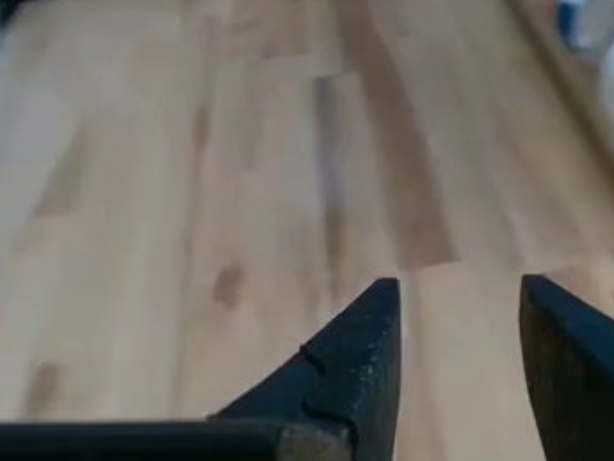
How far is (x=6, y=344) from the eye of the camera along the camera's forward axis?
1.292ft

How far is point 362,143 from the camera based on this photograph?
466mm

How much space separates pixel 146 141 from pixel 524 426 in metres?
0.369

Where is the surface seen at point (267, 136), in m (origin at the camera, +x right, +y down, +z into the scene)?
(-0.031, -0.079, 0.490)

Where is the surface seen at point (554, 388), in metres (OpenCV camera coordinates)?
(0.037, 0.024, 0.082)

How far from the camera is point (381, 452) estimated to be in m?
0.080

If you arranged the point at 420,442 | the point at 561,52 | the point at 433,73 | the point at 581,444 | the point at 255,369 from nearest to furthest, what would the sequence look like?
the point at 581,444, the point at 420,442, the point at 255,369, the point at 561,52, the point at 433,73

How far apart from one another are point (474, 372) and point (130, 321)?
0.216m

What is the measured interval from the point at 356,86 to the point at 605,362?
0.474 m

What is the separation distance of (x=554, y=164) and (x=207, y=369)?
28.5 cm

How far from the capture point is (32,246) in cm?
44.7

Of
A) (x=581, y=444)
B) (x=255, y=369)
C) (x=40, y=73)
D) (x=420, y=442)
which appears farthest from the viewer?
(x=40, y=73)

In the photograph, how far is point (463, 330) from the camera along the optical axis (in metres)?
0.343

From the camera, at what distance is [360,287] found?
0.376 meters

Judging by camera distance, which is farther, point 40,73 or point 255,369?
point 40,73

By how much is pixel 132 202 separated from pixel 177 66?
0.589 ft

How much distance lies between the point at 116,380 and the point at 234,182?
165 mm

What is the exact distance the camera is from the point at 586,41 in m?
0.369

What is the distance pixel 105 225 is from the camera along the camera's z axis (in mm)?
449

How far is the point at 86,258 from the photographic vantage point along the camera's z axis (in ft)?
1.415

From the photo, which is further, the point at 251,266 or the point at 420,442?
the point at 251,266

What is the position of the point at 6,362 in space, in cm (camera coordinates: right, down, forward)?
(-17.8, 7.8, 38.6)
